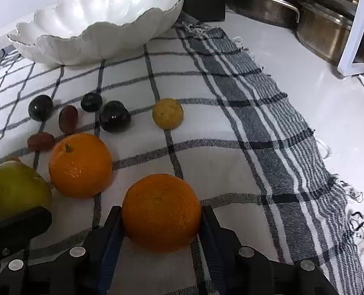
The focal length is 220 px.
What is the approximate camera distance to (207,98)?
0.209 m

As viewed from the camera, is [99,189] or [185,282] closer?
[185,282]

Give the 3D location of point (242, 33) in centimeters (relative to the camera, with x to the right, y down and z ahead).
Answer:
(11.0, -19.8, 32.9)

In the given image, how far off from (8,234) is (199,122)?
16.6 centimetres

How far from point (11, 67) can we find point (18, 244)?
356mm

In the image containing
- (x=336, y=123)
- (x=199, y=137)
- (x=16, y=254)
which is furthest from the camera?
(x=336, y=123)

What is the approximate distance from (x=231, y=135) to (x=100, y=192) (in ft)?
0.377

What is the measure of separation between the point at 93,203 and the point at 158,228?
0.217 ft

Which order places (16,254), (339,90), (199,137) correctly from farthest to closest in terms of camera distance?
(339,90) → (199,137) → (16,254)

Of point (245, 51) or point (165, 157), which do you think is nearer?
point (165, 157)

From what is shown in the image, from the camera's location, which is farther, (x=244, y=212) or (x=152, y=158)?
(x=152, y=158)

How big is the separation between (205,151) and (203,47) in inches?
7.22

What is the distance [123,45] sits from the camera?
22.8 cm

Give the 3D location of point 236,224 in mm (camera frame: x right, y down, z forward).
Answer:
(37, 51, 134)

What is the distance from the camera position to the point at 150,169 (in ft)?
0.521

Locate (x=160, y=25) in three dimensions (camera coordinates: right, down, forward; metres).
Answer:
(-0.023, -0.151, 0.234)

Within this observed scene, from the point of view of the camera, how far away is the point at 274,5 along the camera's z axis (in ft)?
1.105

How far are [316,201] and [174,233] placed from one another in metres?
0.118

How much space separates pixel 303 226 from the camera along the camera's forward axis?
0.130 meters

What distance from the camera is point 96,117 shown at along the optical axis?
19.3 centimetres

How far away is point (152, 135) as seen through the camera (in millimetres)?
179

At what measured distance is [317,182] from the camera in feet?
0.494

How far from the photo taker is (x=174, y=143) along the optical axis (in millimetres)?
175
